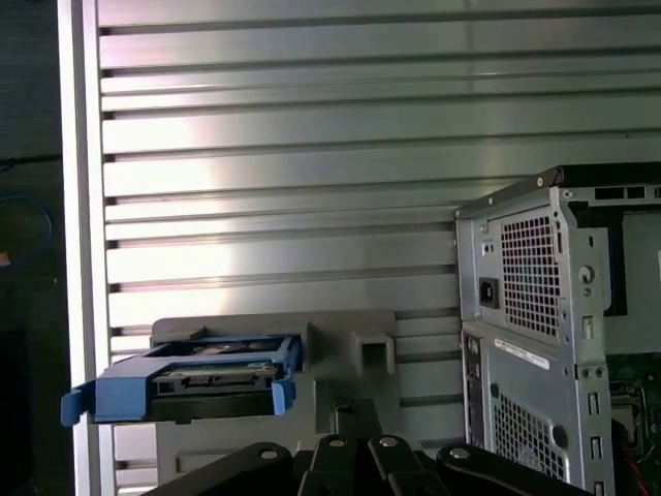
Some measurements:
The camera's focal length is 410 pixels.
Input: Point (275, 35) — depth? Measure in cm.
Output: Looks like 37.8 centimeters.
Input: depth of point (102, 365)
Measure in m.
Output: 0.366 meters.
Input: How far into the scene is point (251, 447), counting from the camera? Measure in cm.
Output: 10.4 centimeters from the camera.
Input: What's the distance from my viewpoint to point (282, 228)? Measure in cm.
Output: It's about 37.4 centimeters away.
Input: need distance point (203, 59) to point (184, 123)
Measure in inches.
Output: Straight line: 2.5 inches.
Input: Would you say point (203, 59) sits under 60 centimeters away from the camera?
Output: yes
